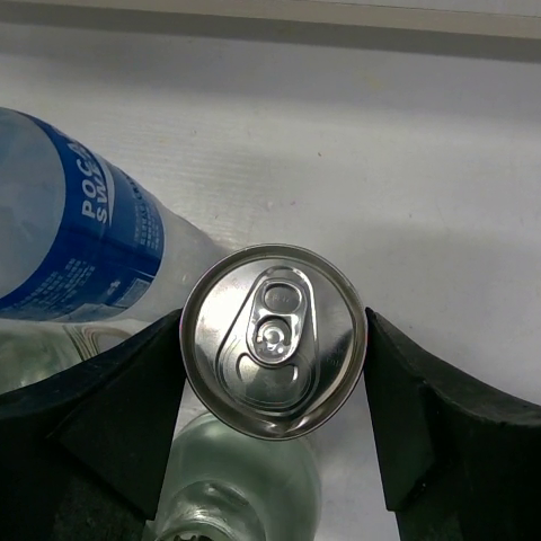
depth from camera for the can
A rough figure will do.
5 inches

depth from camera for the bottle at (x=40, y=231)
A rough figure will do.
5 inches

Which side would I find the bottle at (x=40, y=231) on relative to my fingers, left or right?
left

